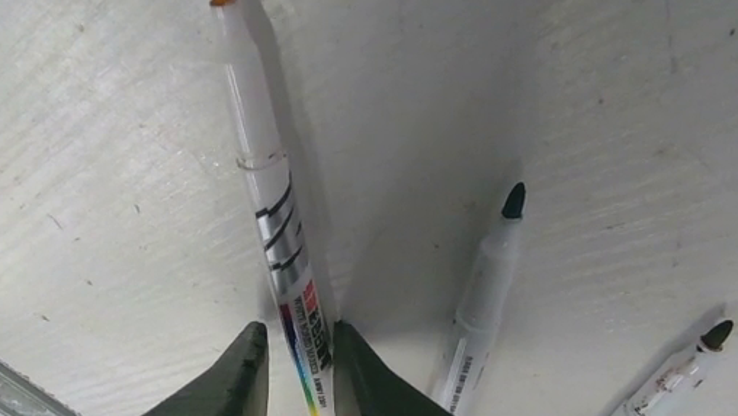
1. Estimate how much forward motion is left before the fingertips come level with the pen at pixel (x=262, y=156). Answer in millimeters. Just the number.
5
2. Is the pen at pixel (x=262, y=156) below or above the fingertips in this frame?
above
